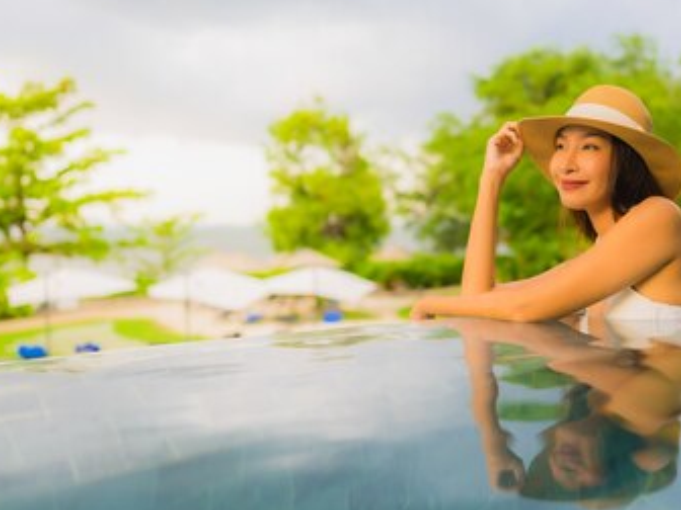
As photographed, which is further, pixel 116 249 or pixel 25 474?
pixel 116 249

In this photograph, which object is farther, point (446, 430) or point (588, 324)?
point (588, 324)

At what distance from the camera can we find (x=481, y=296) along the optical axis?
143 inches

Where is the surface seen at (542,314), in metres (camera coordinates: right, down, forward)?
(0.86, 0.26, 3.33)

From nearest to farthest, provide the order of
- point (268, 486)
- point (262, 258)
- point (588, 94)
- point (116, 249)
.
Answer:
point (268, 486)
point (588, 94)
point (262, 258)
point (116, 249)

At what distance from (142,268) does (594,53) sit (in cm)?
2789

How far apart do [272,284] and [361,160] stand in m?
25.5

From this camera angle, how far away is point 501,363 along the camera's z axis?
103 inches

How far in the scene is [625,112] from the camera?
3.44 m

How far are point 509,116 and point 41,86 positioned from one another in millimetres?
24092

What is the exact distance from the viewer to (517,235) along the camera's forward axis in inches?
1508

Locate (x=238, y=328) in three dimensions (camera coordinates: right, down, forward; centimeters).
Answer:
(-317, 232, 2533)

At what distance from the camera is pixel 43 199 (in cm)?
3864

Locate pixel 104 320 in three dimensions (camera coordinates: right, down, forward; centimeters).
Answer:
(-932, 263, 3260)

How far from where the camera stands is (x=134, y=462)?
182 centimetres

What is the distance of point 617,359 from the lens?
262 centimetres

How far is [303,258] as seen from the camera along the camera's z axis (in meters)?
29.7

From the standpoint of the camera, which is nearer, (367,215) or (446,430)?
(446,430)

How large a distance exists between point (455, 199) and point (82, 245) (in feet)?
66.2

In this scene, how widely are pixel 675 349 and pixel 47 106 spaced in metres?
39.1

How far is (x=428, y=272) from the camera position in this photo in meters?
39.0

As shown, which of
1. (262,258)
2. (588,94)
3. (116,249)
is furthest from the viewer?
(116,249)

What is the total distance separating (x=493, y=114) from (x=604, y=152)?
140ft
